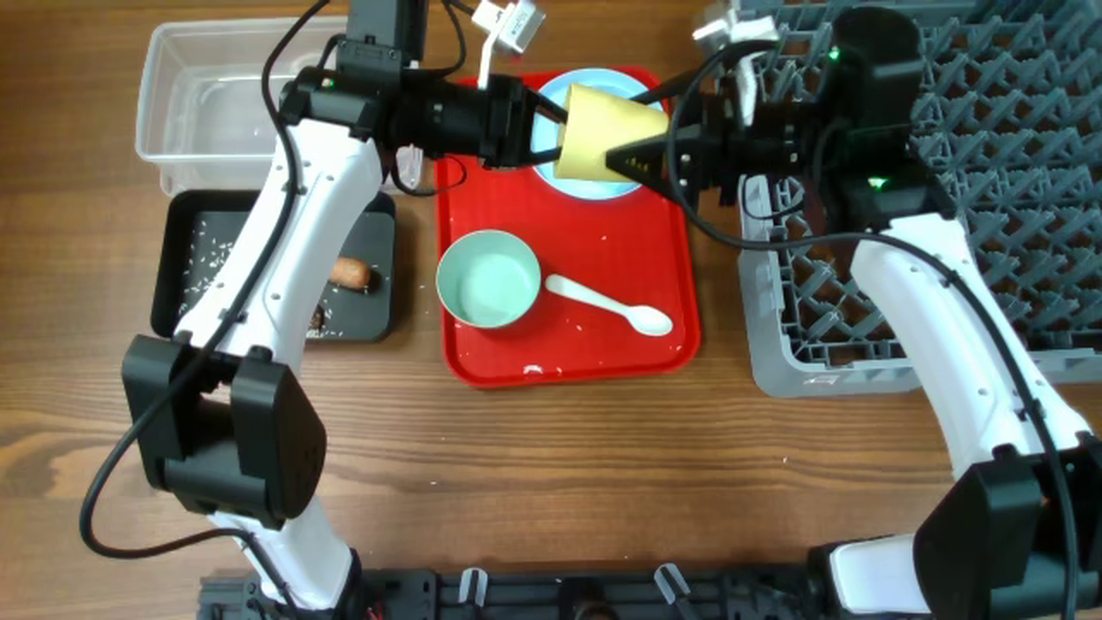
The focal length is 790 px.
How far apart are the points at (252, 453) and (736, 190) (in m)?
0.38
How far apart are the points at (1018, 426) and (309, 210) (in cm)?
43.1
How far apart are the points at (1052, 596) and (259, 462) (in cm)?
45.5
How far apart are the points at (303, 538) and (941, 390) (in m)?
0.45
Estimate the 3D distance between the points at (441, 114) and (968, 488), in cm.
44.4
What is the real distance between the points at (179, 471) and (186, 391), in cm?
4.9
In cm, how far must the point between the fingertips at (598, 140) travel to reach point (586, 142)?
1.2
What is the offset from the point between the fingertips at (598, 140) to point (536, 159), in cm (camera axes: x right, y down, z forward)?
-5.2, 2.0, -2.0
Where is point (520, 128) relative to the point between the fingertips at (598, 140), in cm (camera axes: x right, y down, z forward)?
-6.4, -0.5, -2.1
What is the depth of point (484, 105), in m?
0.60
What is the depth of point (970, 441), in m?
0.44
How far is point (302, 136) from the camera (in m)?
0.52
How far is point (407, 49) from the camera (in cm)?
60.5
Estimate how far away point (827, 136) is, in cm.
58.8
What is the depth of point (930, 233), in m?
0.52
